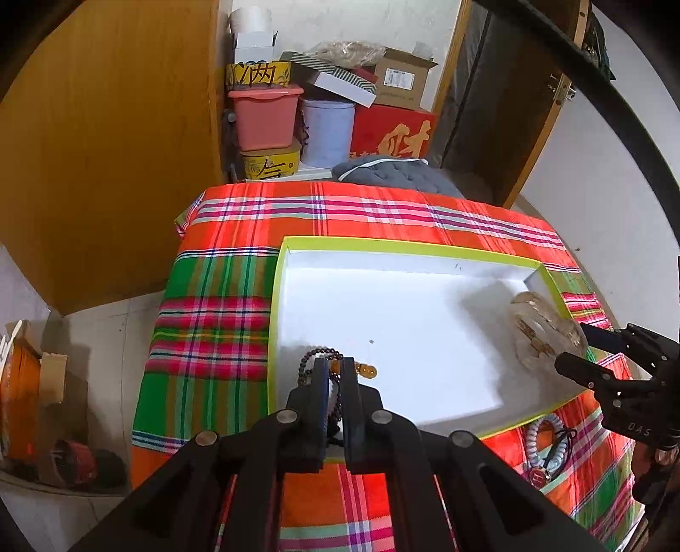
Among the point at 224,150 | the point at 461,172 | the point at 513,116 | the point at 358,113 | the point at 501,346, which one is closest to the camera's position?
the point at 501,346

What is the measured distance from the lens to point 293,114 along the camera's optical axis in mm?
667

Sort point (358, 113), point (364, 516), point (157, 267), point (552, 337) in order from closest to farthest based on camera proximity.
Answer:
point (364, 516) → point (552, 337) → point (157, 267) → point (358, 113)

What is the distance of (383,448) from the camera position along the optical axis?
66 millimetres

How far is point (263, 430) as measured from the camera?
0.07 m

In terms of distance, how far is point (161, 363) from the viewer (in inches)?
5.86

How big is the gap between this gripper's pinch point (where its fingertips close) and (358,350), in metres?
0.05

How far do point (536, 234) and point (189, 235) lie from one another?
0.49 meters

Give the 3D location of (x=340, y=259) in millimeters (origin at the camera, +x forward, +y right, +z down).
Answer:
(212, 2, -30)

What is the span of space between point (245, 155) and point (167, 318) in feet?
2.33

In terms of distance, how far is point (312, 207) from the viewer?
0.27 m

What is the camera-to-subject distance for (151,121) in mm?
333

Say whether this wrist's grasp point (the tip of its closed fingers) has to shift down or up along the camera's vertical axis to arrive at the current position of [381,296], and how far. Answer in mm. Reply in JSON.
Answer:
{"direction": "up", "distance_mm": 34}

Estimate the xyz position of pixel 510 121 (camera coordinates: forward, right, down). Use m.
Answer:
(1.252, 1.244, -1.257)

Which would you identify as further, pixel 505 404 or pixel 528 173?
pixel 528 173

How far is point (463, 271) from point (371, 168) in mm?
696

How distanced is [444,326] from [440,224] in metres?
0.15

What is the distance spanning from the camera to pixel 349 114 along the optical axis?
0.74 metres

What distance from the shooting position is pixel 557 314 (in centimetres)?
16.3

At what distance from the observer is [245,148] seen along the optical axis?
2.253 ft

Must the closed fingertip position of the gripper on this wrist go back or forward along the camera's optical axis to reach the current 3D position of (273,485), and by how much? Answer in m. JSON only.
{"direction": "back", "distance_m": 0.084}

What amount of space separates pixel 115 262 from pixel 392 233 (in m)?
0.77

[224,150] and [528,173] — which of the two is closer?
[224,150]

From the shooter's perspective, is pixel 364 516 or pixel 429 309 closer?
pixel 364 516

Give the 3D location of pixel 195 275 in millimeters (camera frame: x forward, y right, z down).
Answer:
(198, -120, -18)

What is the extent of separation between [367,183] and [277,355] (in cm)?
72.4

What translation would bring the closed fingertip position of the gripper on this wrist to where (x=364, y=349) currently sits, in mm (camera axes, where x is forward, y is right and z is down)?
(48, 19, 2)
